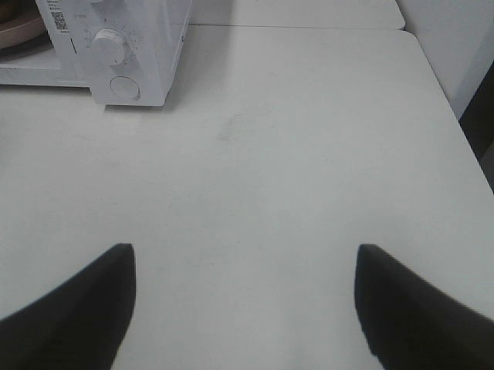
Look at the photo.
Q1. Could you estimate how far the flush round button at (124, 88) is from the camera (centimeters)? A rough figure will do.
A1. Along the camera's viewing axis, the flush round button at (124, 88) is 50 cm out.

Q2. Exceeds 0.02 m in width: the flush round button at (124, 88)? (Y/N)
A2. Y

